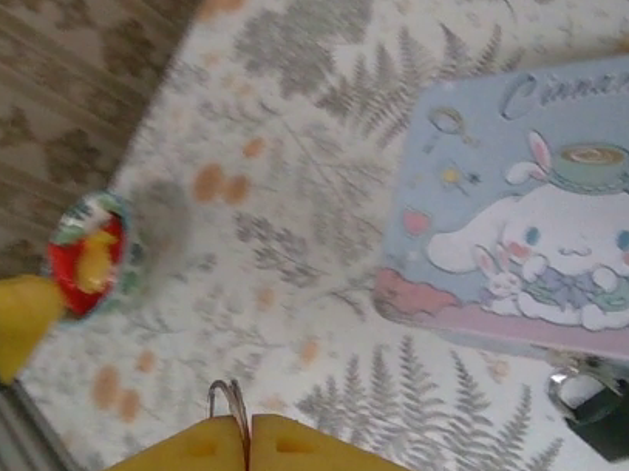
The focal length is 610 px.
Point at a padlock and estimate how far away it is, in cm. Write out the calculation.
Position in the image: (612, 420)
Edge pixels: (577, 435), (628, 383)
Size in the image = √((628 - 577)² + (435 - 383)²) = 73 px
True size ≈ 3.1 cm
Distance from the camera = focal length · true size / size in the image = 610 · 3.1 / 73 = 25.9 cm
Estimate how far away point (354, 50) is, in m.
0.475
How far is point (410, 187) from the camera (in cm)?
30.7
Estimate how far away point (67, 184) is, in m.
0.703
